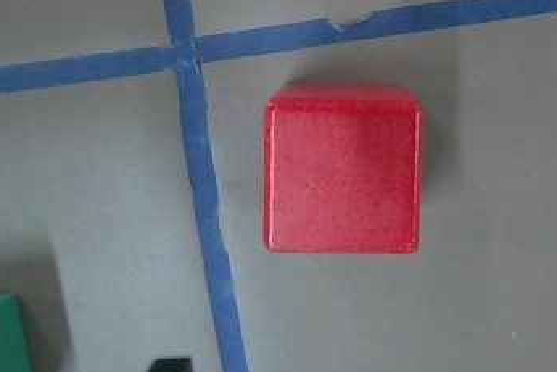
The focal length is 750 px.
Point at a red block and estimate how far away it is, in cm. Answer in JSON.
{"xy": [342, 144], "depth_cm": 23.2}
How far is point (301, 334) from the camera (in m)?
0.29
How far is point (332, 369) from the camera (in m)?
0.29
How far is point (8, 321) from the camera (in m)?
0.28
